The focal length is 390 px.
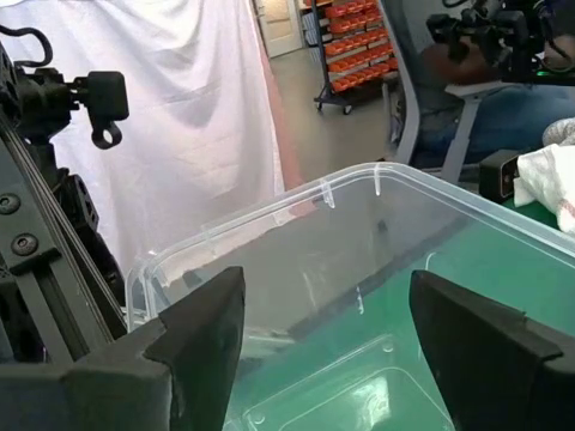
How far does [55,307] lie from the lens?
0.522 feet

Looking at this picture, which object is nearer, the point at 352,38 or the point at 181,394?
the point at 181,394

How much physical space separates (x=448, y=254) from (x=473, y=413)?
0.197m

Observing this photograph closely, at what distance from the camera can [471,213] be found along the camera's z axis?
218 mm

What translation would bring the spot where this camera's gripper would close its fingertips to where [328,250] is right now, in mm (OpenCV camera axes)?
(22, 9, 197)

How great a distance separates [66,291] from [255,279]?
0.498 feet

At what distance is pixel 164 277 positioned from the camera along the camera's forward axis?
249 mm

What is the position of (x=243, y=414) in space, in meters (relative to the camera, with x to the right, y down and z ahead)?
(-0.037, 0.169, 0.324)

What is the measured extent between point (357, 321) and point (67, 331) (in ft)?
0.797

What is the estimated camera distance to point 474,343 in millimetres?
74

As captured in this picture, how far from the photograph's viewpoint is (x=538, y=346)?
0.205 feet

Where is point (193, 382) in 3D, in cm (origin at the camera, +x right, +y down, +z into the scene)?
(-1.6, 2.9, 6.6)

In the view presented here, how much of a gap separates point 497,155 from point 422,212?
250 millimetres

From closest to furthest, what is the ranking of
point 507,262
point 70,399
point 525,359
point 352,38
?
point 70,399
point 525,359
point 507,262
point 352,38

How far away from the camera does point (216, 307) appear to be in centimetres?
7.9

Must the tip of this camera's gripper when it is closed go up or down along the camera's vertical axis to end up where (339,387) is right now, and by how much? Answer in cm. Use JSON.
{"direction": "down", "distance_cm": 12.7}

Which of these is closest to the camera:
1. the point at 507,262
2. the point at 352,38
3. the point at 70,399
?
the point at 70,399

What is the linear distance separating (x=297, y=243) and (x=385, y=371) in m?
0.139

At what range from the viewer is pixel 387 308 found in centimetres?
33.9

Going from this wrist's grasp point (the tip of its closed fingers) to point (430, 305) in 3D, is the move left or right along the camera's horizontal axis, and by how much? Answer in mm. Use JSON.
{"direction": "right", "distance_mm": 24}

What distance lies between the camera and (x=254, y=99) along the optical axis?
0.852m

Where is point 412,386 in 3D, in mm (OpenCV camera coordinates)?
(101, 138, 309)

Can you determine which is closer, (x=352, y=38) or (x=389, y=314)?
(x=389, y=314)

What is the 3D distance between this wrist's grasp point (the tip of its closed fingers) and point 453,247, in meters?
0.171

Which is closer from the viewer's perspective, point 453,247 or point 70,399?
point 70,399

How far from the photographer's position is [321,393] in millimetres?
324
